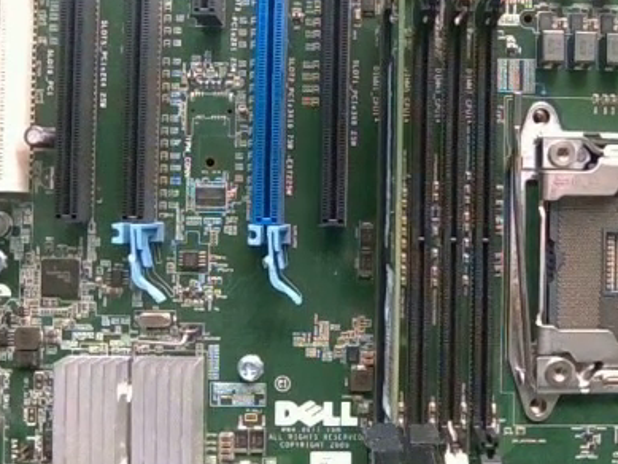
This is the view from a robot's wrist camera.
The motherboard at pixel x=216, y=344 has a depth from the camera of 20.7 centimeters.
The 3D distance between the surface at x=10, y=2 and the motherboard at pixel x=216, y=344 comes to 12.4 centimeters.
The estimated distance from the surface at x=385, y=329 to the surface at x=509, y=35 is 10.4 centimeters.
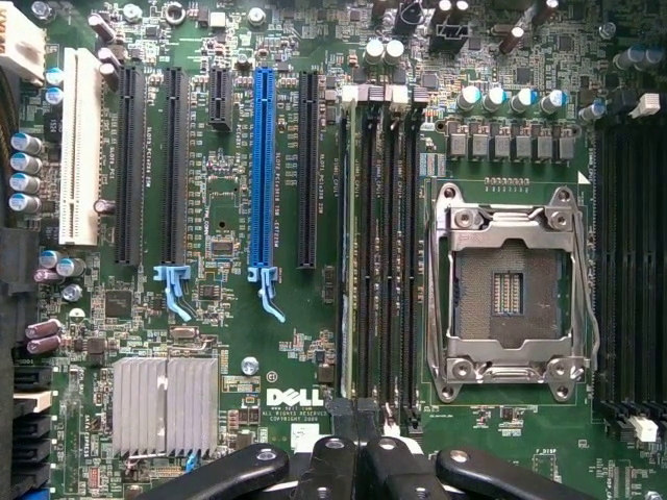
The empty processor socket at pixel x=508, y=285 has a depth from the camera of 19.4 centimeters.
The 3D distance between the empty processor socket at pixel x=508, y=285 and the surface at x=271, y=78 comes to 14.7 centimeters.
The estimated distance from the surface at x=244, y=408 to the surface at x=276, y=65 is 16.4 centimeters.
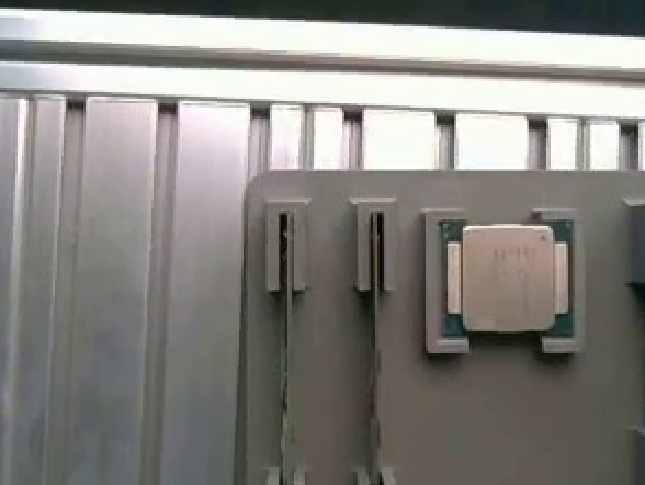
The cpu at pixel x=503, y=282 has a depth from the camera of 35.1 centimeters.
The 3D distance between the shared parts holder at pixel x=481, y=450 and the cpu at pixel x=503, y=282 comes to 7.2 centimeters.
The estimated distance from the surface at x=286, y=187 to the ram at pixel x=371, y=409 is 9.8 centimeters.
